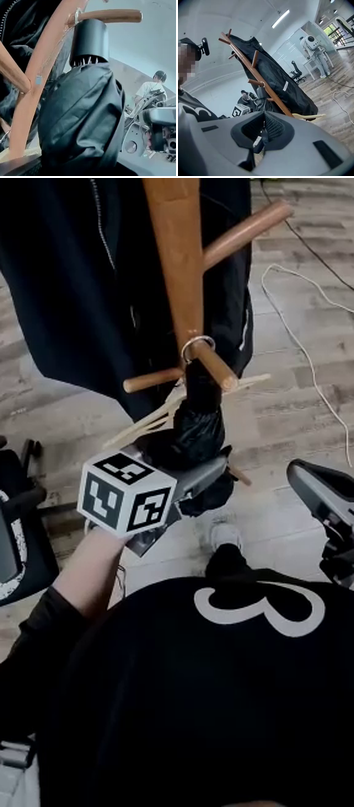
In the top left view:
distance from the black fabric @ (x=81, y=116) to the rack pole @ (x=44, y=52) is roughly 92 millimeters
The depth of the rack pole @ (x=44, y=52) is 107 millimeters.
Seen from the camera, the point at (x=95, y=61) lies at a depth of 106 millimeters.
